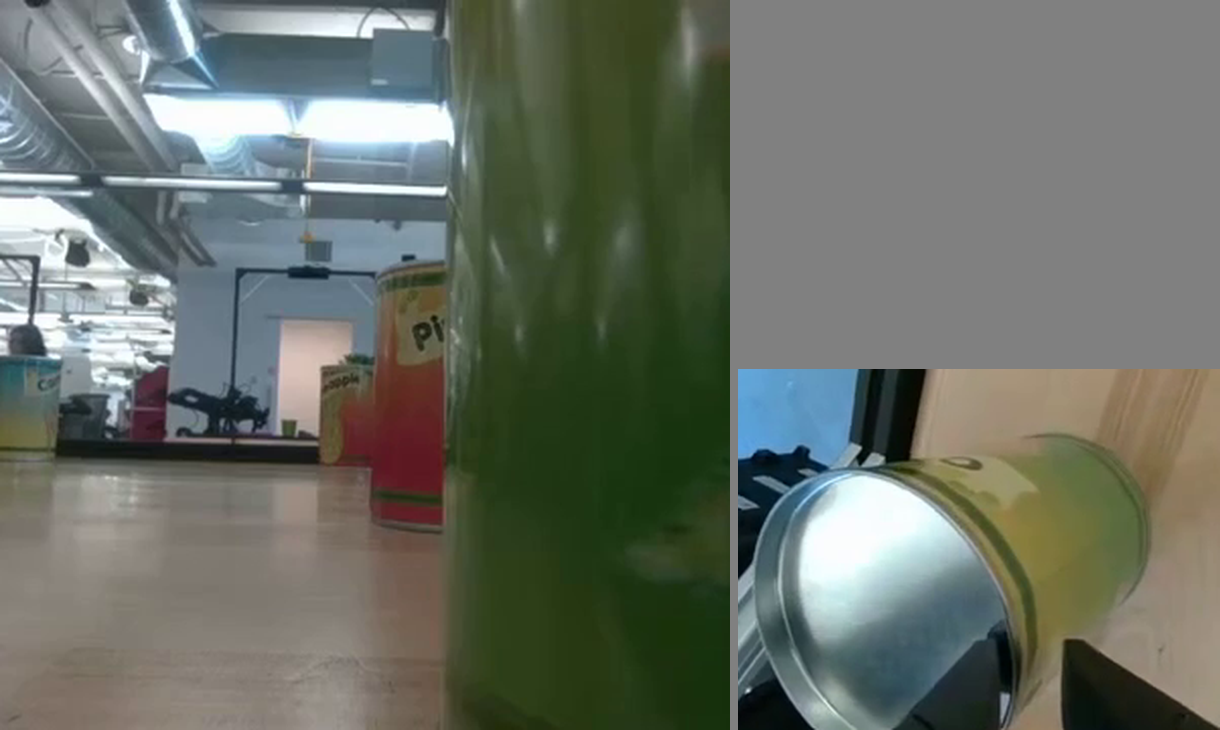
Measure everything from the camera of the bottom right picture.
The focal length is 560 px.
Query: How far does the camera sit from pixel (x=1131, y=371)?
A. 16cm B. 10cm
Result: A
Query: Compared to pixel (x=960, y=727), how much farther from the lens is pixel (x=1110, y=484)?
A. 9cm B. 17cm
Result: A
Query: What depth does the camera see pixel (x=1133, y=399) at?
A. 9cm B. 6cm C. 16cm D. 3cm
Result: C
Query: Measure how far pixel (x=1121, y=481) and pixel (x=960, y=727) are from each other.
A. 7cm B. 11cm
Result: B
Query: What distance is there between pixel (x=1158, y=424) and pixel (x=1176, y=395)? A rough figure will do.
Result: 1cm
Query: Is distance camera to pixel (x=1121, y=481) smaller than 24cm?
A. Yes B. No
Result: A
